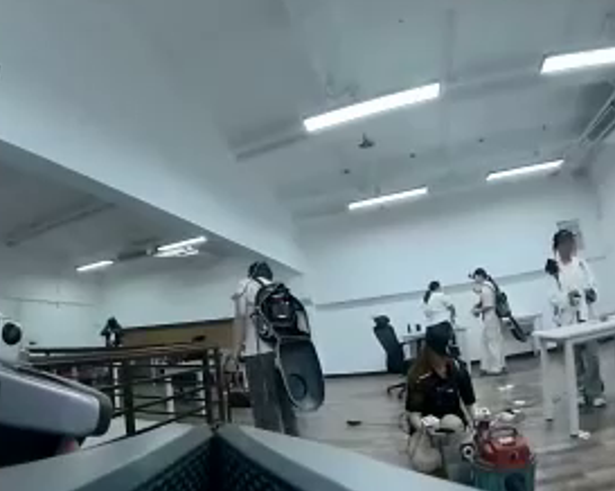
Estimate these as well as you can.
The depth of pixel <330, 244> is 6.06 m.
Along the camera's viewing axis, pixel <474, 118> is 4.44 m out.
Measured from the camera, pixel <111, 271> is 5.90 m away.
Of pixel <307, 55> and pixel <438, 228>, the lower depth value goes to pixel <307, 55>.
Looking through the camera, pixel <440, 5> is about 2.86 m away.
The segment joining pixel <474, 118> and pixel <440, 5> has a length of 1.91 m.
